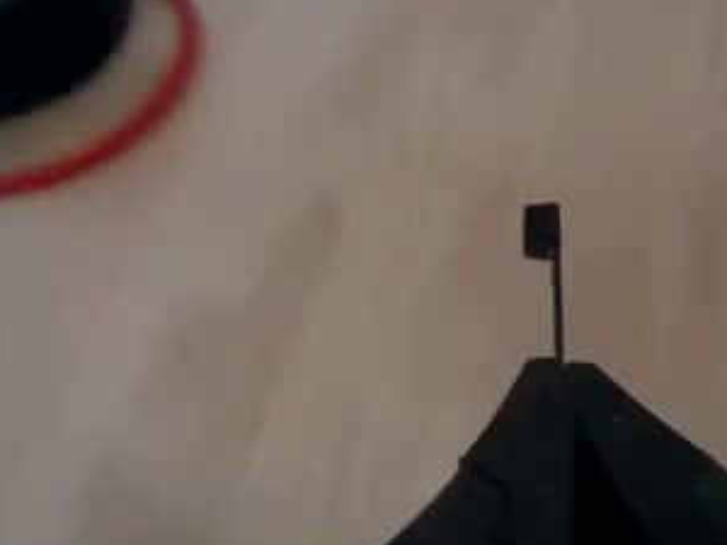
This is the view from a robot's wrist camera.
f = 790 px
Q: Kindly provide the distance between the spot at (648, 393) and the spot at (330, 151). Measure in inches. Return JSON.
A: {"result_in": 3.7}
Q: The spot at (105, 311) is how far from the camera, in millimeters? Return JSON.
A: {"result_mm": 181}
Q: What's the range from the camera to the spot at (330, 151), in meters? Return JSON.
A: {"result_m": 0.190}
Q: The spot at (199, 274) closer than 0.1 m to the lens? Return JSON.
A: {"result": false}
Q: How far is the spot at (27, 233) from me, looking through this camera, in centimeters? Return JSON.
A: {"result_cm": 19.6}
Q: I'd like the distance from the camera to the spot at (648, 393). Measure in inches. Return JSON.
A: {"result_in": 5.7}
